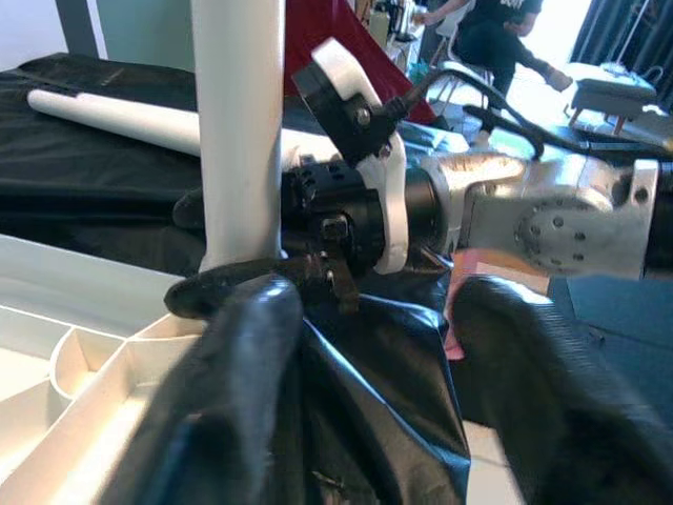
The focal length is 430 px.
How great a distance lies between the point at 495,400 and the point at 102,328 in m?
0.203

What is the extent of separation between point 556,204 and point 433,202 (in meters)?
0.061

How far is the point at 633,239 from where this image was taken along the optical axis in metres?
0.204

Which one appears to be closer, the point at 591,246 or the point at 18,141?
the point at 591,246

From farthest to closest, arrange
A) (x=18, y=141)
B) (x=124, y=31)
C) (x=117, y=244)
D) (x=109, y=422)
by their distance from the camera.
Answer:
(x=124, y=31), (x=18, y=141), (x=117, y=244), (x=109, y=422)

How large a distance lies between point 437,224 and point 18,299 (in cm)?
22.4

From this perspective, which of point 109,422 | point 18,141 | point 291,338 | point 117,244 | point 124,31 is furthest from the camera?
point 124,31

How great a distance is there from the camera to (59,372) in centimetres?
18.4

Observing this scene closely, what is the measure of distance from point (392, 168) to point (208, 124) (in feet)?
0.288

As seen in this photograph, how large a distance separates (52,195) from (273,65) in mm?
196

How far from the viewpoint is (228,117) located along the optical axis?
0.185m

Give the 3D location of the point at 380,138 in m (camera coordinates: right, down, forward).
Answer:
(0.018, -0.054, 0.203)

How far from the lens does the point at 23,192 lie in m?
0.280

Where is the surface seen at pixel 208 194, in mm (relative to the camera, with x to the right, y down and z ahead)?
(-65, -28, 207)

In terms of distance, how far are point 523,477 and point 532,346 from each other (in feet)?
0.073

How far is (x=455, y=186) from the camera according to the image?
0.233m

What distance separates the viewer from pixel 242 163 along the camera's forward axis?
0.195 metres

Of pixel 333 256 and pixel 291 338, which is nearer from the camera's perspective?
pixel 291 338

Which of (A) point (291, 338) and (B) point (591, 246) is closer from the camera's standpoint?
(A) point (291, 338)

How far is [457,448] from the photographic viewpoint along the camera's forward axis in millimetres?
197

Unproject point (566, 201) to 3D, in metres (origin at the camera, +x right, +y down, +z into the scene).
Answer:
(0.110, -0.025, 0.209)

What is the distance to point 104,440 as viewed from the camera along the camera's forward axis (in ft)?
0.575

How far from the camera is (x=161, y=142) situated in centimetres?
40.6
